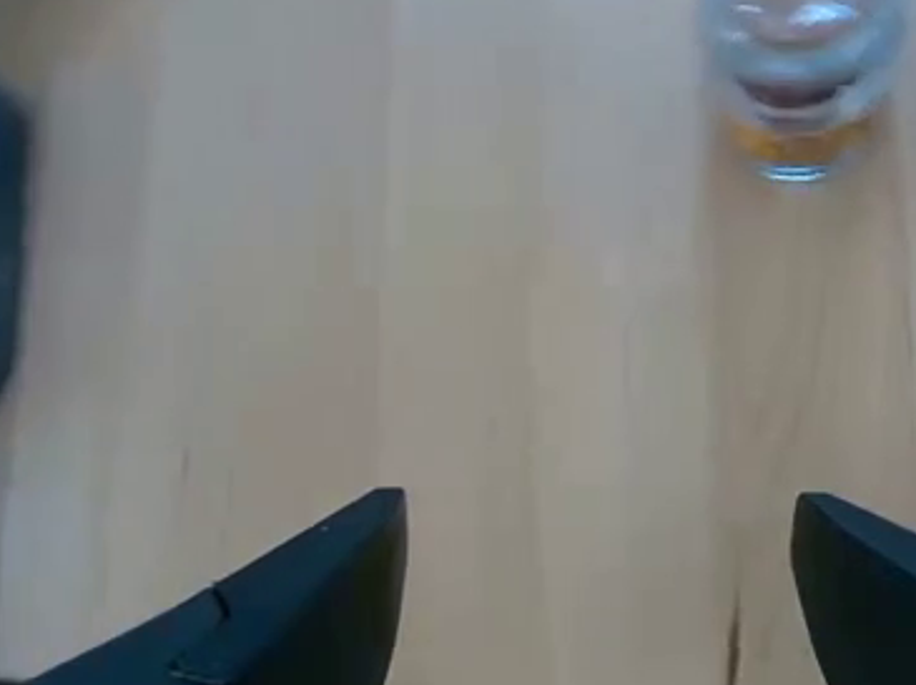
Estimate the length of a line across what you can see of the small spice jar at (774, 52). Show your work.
Actual span ≈ 3.7 cm
Endpoints: (706, 52), (897, 52)
Span in pixels = 897 - 706 = 191 px
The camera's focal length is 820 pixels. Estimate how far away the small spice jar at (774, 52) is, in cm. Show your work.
Depth = focal length · actual span / span in pixels = 820 · 3.7 / 191 = 15.9 cm
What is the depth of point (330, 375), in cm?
24.0
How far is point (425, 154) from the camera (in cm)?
24.1
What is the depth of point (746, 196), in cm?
20.7
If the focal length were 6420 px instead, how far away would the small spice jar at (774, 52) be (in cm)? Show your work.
Depth = focal length · actual span / span in pixels = 6420 · 3.7 / 191 = 124.4 cm
